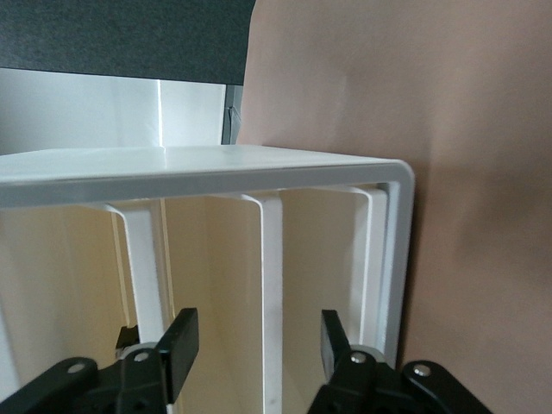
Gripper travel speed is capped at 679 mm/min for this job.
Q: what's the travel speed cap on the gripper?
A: The gripper's travel speed is capped at 679 mm/min.
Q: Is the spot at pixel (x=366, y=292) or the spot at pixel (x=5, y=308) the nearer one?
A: The spot at pixel (x=5, y=308).
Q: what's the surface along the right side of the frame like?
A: Plain, pinkish-brown surface.
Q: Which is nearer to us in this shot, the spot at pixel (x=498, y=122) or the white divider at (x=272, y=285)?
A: The spot at pixel (x=498, y=122).
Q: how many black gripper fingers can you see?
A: Two.
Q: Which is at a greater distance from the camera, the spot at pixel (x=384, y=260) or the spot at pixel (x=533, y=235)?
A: The spot at pixel (x=384, y=260).
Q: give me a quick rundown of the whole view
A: A white, open bin-like unit with rounded corners and white dividers fills the lower left, with cream-coloured surfaces inside. Black gripper fingers reach in from the bottom edge. A plain pinkish-brown surface is on the right, and a dark grey panel is at the top left.
